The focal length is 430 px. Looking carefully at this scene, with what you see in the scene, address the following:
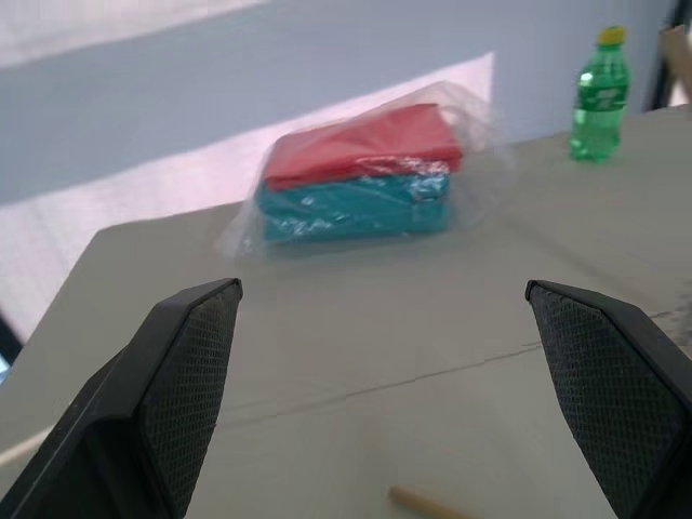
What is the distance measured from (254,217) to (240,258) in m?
0.051

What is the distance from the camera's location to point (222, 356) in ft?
0.293

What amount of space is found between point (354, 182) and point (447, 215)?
108 mm

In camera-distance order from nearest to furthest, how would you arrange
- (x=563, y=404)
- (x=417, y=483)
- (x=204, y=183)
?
(x=563, y=404), (x=417, y=483), (x=204, y=183)

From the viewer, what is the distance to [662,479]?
6.1cm

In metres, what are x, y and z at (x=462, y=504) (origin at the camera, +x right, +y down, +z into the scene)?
(0.062, 0.130, 0.228)

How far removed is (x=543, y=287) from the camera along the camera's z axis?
98mm

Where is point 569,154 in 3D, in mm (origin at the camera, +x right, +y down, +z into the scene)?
(302, -147, 575)

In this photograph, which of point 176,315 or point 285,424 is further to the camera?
point 285,424

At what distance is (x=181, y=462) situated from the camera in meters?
0.068

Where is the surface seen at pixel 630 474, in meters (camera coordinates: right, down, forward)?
(0.045, 0.034, 0.067)

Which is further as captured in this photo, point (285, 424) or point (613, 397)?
point (285, 424)

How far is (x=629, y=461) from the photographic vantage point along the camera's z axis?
0.221ft

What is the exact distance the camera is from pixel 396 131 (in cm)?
50.5

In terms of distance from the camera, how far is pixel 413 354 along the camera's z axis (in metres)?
0.332

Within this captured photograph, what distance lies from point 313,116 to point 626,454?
0.787m

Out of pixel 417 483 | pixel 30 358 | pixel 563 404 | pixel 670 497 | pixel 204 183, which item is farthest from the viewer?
pixel 204 183

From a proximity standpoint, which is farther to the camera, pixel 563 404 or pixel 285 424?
pixel 285 424

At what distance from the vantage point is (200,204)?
0.829 metres

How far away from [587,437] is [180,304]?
0.079 m

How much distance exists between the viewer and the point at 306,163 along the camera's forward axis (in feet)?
1.545

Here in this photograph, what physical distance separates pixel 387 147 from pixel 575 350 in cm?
41.7

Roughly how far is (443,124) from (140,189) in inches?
22.76
